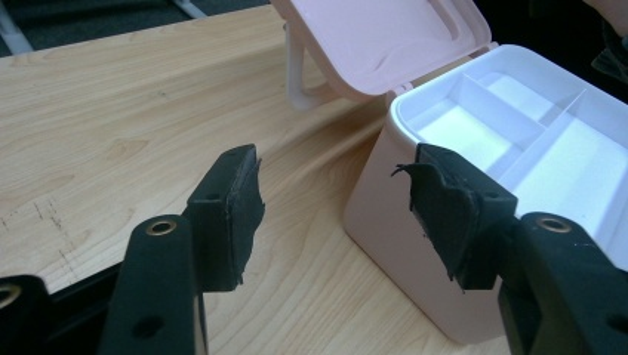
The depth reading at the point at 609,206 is 9in.
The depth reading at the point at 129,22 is 59in.
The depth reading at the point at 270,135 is 14in.
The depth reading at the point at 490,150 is 9in.
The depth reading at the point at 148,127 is 12in.
